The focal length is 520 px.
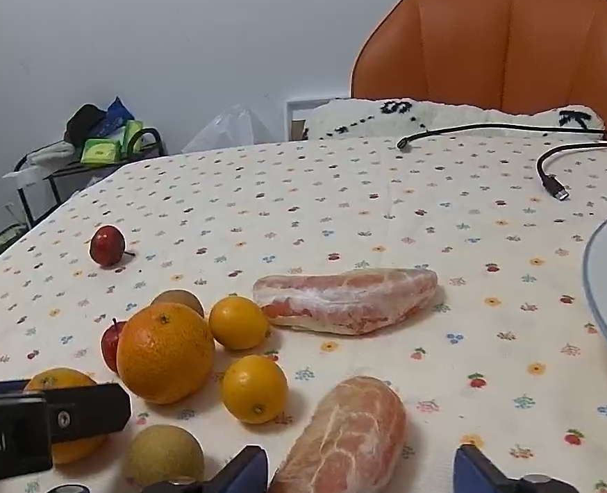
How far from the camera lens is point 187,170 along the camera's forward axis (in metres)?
0.49

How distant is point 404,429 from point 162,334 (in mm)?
98

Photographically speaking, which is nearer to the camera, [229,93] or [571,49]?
[571,49]

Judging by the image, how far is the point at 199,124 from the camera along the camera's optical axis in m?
1.84

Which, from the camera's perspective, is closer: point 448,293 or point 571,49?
point 448,293

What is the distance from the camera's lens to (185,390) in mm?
196

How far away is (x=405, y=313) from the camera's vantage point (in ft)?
0.74

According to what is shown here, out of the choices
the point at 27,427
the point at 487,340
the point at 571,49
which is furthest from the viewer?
the point at 571,49

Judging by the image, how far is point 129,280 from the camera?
31.0 centimetres

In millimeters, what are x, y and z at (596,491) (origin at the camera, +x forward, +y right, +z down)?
(132, 92, 75)

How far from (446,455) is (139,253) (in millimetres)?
252

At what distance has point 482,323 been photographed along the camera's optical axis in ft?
0.71

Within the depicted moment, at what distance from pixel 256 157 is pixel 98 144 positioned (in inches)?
57.28

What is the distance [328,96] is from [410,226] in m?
1.46

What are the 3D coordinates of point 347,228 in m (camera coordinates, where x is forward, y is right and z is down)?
(0.321, 0.027, -0.011)

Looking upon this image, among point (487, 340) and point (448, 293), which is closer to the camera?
point (487, 340)

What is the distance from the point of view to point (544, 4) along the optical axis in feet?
2.35

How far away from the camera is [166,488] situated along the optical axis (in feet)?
0.29

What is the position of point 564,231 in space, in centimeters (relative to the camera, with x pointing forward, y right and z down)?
(27.9, 15.2, -1.3)

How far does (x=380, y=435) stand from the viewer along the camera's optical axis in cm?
14.8

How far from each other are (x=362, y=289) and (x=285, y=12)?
1583 mm

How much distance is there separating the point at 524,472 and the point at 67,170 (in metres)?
1.97

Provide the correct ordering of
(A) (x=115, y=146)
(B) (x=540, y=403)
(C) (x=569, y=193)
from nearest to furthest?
1. (B) (x=540, y=403)
2. (C) (x=569, y=193)
3. (A) (x=115, y=146)
